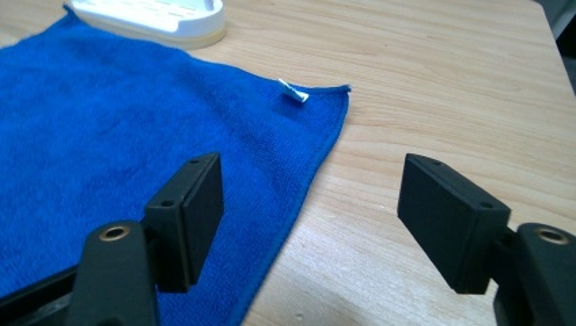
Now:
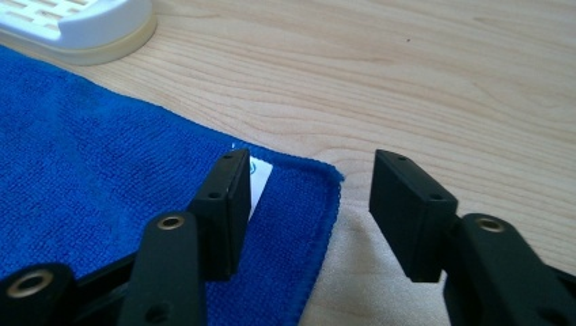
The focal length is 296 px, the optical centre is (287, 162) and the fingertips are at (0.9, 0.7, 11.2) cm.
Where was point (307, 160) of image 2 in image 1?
[330, 90]
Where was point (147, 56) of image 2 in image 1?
[222, 46]
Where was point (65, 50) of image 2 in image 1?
[176, 39]
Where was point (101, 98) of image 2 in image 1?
[201, 63]
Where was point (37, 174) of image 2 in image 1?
[169, 95]
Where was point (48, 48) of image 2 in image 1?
[164, 37]
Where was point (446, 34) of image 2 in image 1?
[409, 43]
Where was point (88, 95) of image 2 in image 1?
[194, 60]
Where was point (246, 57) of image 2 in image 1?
[285, 49]
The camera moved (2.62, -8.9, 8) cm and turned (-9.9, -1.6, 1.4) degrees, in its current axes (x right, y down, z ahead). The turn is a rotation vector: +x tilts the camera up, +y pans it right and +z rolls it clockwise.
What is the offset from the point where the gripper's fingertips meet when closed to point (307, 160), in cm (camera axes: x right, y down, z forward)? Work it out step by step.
In image 1: (330, 90)
Lens distortion: small
With the camera's turn undone = (330, 90) rotated by (9.9, 1.6, -1.4) degrees = (339, 31)
Shift in y = 31 - 160 = -129 px
Pixels from centre = 31 - 162 = -131 px
Depth = (focal length * move down - pixels from centre * move ahead) / shift = (296 * (-8.9) - (-131) * 8) / (-129) = (-2634.4 - (-1048)) / (-129) = -1586.4 / (-129) = 12.3 cm
Right of the camera = (x - centre x) * depth / focal length = (307 - 287) * 12.3 / 296 = 0.8 cm
Down from the camera = (y - centre y) * depth / focal length = (160 - 162) * 12.3 / 296 = -0.1 cm
From the fingertips = (right, down, depth) - fingertips = (0.8, -0.1, 12.3) - (0.9, 0.7, 11.2) = (-0.1, -0.8, 1.1) cm
Between the fingers? maybe
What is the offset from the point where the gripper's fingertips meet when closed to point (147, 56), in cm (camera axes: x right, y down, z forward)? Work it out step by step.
In image 1: (222, 46)
Lens distortion: small
With the camera's turn undone = (222, 46) rotated by (9.9, 1.6, -1.4) degrees = (222, -15)
Shift in x = 222 - 147 = 75 px
Pixels from centre = 222 - 287 = -65 px
Depth = (focal length * move right - pixels from centre * move ahead) / shift = (296 * 2.62 - (-65) * 8) / 75 = (775.52 - (-520)) / 75 = 1295.52 / 75 = 17.3 cm
Right of the camera = (x - centre x) * depth / focal length = (147 - 287) * 17.3 / 296 = -8.2 cm
Down from the camera = (y - centre y) * depth / focal length = (56 - 162) * 17.3 / 296 = -6.2 cm
From the fingertips = (right, down, depth) - fingertips = (-8.2, -6.2, 17.3) - (0.9, 0.7, 11.2) = (-9.1, -6.9, 6.1) cm
Between the fingers? no
